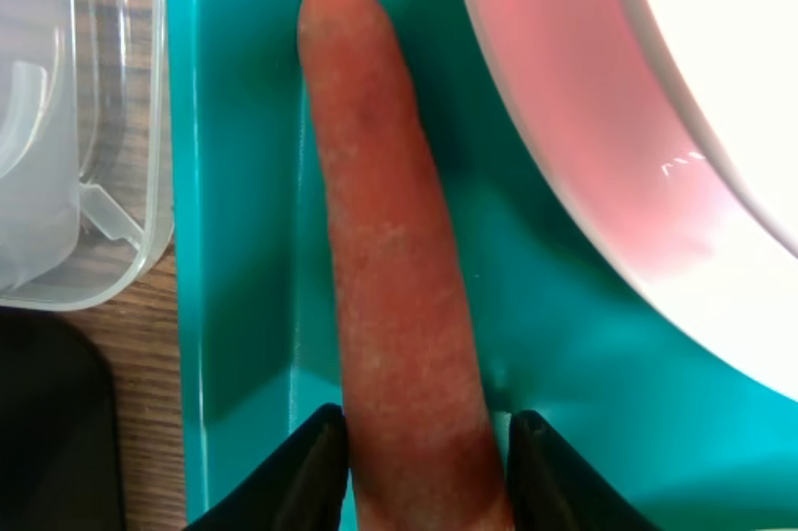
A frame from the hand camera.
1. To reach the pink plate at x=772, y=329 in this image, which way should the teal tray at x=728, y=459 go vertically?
up
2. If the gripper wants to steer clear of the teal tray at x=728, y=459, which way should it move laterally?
left
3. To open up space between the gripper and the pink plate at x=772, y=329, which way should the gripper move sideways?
left
